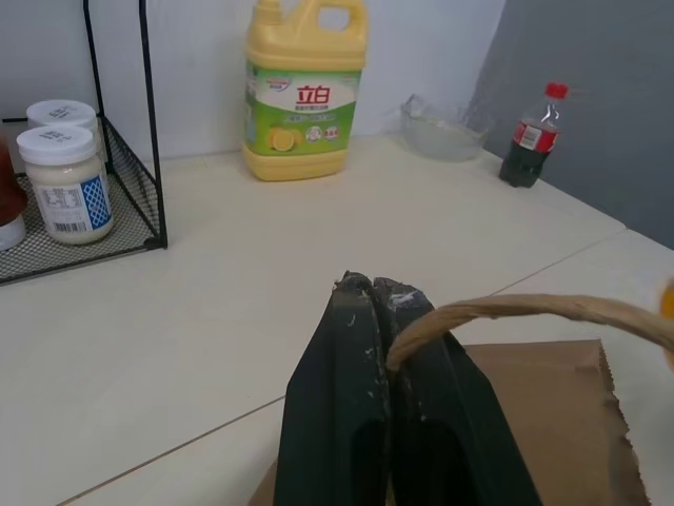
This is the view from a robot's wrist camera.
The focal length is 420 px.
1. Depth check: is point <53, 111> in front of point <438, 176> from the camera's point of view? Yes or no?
yes
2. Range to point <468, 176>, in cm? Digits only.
68
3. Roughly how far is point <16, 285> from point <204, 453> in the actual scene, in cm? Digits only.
23
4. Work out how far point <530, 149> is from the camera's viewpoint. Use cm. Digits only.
62
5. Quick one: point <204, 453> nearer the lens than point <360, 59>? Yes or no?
yes
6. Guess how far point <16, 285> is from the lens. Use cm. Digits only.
35
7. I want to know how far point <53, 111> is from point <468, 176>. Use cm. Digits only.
56
